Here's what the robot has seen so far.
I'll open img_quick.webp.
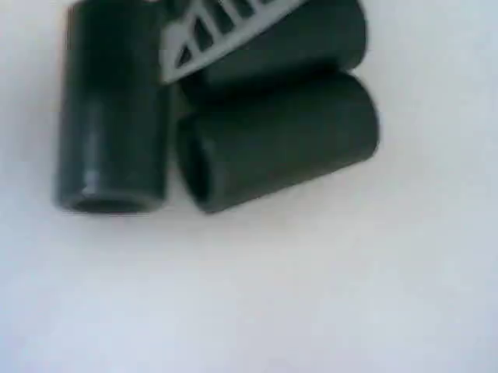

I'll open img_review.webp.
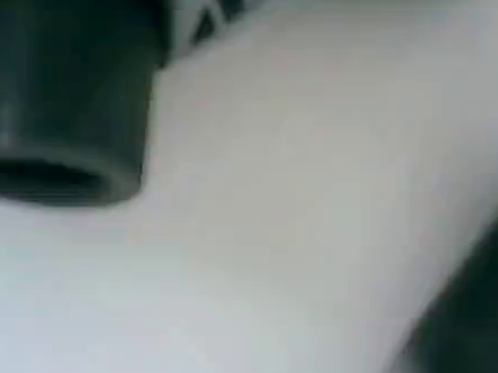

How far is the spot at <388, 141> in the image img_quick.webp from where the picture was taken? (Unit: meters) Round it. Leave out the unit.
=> 0.15
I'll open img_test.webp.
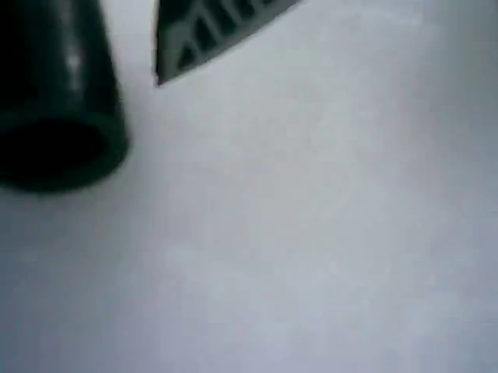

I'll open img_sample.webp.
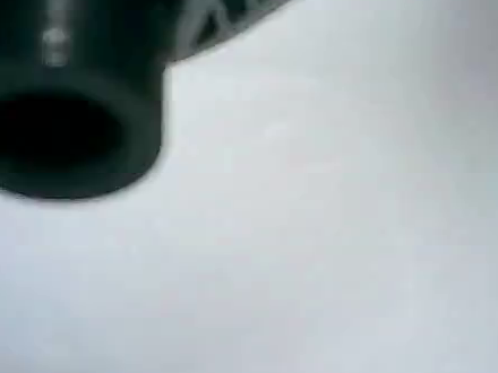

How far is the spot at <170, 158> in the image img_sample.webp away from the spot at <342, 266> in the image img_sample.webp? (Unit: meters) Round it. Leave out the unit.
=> 0.08
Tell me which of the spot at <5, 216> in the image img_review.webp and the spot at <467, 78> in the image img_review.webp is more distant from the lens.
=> spot at <5, 216> in the image img_review.webp
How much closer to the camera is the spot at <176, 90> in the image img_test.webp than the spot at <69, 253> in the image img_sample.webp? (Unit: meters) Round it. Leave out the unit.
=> 0.09
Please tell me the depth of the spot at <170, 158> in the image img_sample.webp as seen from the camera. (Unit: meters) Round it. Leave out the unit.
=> 0.19
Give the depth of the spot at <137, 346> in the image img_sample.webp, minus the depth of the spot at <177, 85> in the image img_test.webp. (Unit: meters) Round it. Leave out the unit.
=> 0.10
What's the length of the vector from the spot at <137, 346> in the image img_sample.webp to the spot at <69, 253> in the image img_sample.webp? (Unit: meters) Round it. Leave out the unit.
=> 0.05
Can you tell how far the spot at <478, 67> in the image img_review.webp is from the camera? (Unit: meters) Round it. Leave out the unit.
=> 0.12
